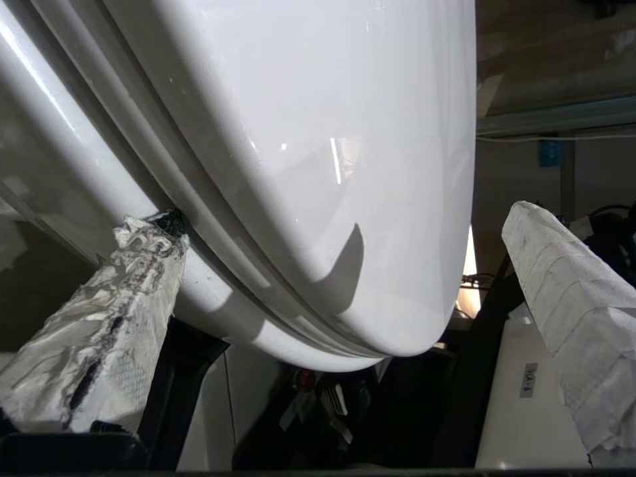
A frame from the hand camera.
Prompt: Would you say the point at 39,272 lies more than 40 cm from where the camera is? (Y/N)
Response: Y.

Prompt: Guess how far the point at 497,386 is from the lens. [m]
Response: 0.39 m.

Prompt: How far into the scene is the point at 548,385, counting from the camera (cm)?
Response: 37 cm.

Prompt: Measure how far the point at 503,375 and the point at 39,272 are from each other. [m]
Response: 0.52 m.

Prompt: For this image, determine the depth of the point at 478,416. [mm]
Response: 383 mm.

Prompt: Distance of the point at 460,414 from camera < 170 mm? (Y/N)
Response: N.

